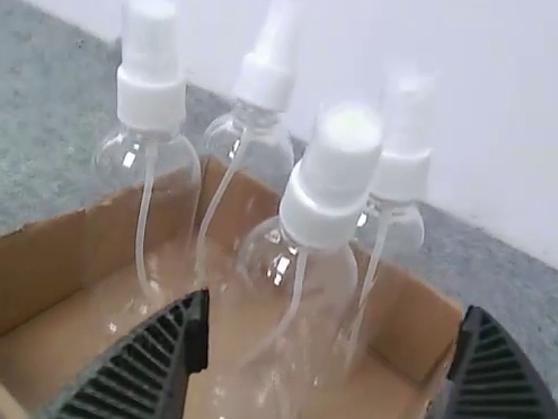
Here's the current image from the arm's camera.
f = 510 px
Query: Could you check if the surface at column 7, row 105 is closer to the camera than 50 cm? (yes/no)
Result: yes
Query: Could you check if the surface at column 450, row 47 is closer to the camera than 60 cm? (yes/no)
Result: yes
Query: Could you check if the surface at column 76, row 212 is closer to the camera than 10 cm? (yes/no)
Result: no
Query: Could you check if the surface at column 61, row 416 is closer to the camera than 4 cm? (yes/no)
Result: no
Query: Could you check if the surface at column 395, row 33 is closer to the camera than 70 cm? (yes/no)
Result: yes
